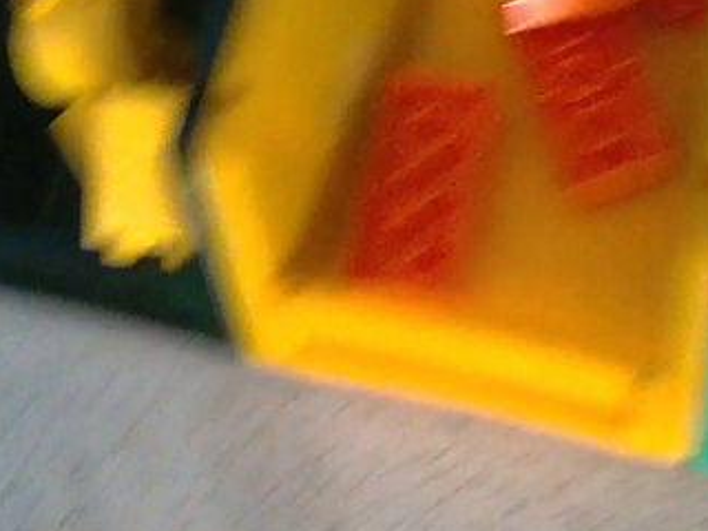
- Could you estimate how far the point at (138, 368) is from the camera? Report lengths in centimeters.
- 29.5 cm
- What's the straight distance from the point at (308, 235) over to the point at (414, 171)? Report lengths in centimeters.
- 3.5 cm
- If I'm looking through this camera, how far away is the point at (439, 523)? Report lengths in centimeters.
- 24.5 cm
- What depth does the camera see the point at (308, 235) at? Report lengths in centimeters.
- 23.7 cm
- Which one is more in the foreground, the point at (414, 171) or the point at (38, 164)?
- the point at (414, 171)
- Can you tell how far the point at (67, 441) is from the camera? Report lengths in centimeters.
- 29.9 cm
